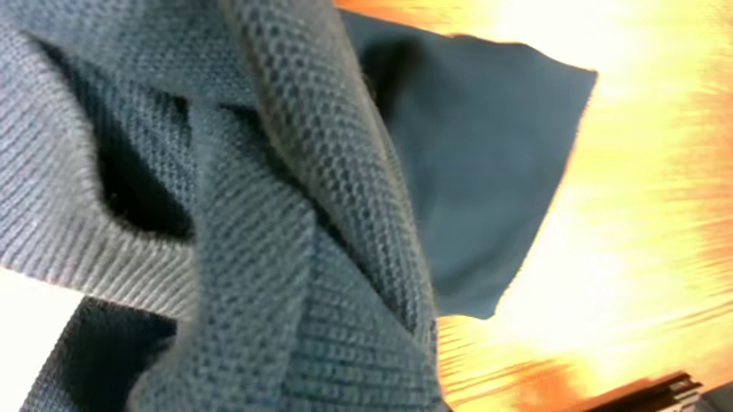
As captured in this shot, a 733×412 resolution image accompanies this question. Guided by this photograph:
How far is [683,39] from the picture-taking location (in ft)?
0.861

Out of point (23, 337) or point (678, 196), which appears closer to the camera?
point (23, 337)

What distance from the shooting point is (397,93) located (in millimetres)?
184

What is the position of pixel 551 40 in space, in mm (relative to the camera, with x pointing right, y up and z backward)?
(115, 104, -231)

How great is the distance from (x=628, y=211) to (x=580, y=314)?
0.104 m

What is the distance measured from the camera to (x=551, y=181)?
9.40 inches

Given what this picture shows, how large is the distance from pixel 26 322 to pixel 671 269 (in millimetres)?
511

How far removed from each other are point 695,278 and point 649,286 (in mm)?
67

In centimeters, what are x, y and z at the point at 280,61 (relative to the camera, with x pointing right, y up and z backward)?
(-1.4, 2.4, -6.1)

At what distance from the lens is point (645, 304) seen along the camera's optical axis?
0.373 m

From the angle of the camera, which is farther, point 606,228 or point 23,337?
point 606,228

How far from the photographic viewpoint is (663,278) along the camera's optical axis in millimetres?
366

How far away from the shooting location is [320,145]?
6.3cm

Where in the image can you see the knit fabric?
(285, 229)

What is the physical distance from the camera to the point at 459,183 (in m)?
0.206

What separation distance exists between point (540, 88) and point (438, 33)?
68 mm

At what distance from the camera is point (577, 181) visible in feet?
0.922

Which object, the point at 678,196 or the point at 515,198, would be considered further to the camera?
the point at 678,196
